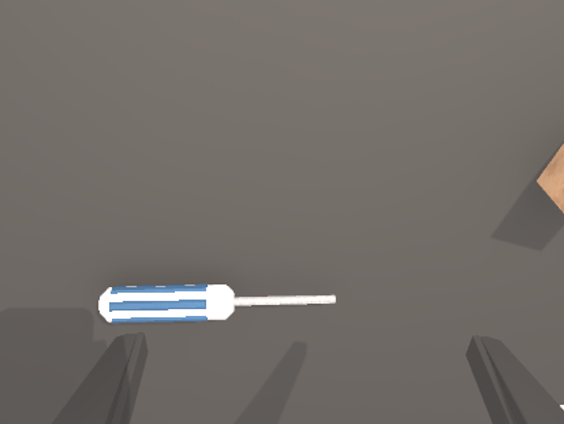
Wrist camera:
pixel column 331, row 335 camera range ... 219 mm
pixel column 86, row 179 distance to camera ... 171 mm
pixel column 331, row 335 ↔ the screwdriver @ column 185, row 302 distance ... 69 mm
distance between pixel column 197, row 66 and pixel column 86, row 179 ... 57 mm
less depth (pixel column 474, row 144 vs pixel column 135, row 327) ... Pixel column 474, row 144
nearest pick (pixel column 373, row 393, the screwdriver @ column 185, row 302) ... The screwdriver @ column 185, row 302
